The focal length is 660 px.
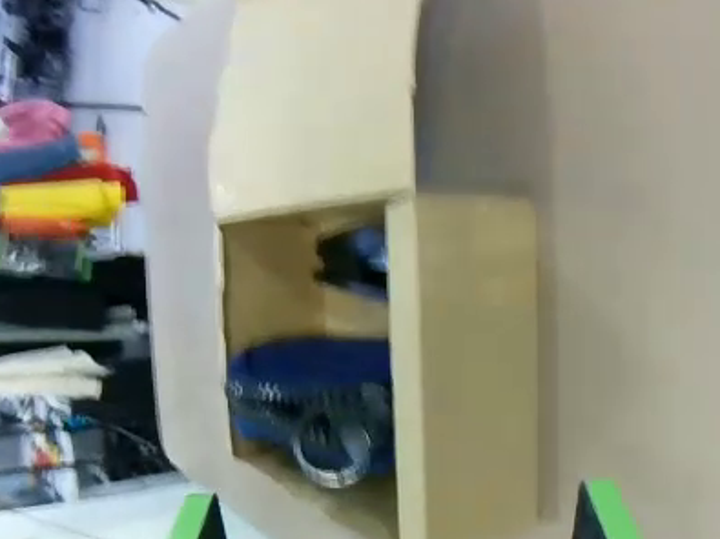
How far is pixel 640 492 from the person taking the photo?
0.29 meters

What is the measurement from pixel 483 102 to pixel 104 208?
1634mm

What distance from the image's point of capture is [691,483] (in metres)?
0.26

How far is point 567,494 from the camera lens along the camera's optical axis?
0.33 m

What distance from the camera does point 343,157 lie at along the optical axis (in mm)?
343

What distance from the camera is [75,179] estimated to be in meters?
1.76

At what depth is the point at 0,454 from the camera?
302.9cm

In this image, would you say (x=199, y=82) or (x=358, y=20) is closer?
(x=358, y=20)

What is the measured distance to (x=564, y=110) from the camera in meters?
0.32

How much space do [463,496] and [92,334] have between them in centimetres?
171.4

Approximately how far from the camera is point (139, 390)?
2362 mm

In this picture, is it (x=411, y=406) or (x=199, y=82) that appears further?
(x=199, y=82)

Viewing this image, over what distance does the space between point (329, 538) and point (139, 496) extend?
1.63 m

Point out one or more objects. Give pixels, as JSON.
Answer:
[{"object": "zip ring", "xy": [334, 448]}]

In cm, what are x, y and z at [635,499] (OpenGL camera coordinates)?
(13.5, -11.2, -29.0)

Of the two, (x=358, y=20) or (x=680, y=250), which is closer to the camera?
(x=680, y=250)

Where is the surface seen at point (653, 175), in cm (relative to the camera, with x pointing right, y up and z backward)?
(13.4, 4.5, -28.0)

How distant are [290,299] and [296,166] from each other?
6.14 inches
